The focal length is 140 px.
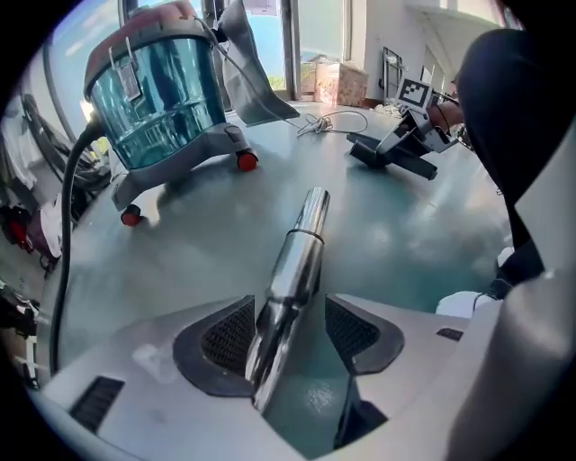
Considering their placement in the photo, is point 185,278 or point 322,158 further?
point 322,158

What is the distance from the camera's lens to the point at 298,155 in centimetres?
32.9

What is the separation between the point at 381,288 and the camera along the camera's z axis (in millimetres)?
134

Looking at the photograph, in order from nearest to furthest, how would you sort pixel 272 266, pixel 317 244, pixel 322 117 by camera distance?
pixel 317 244 → pixel 272 266 → pixel 322 117

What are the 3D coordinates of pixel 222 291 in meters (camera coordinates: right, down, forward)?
(-0.080, 0.070, 0.140)

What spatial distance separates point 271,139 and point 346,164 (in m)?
0.290

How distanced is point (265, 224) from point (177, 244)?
148 millimetres

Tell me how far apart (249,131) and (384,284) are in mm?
709

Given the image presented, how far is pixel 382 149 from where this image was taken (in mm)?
251

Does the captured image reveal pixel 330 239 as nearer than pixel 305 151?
Yes

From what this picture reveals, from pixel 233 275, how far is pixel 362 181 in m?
0.282

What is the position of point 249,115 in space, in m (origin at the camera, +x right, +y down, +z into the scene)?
(-0.152, -0.415, 0.393)

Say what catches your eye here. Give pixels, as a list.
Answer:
- wand (301, 243)

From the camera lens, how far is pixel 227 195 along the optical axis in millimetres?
241

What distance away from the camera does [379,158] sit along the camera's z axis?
0.268 m

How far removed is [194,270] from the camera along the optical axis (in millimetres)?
156

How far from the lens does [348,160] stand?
309 mm

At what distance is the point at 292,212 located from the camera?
20.7cm
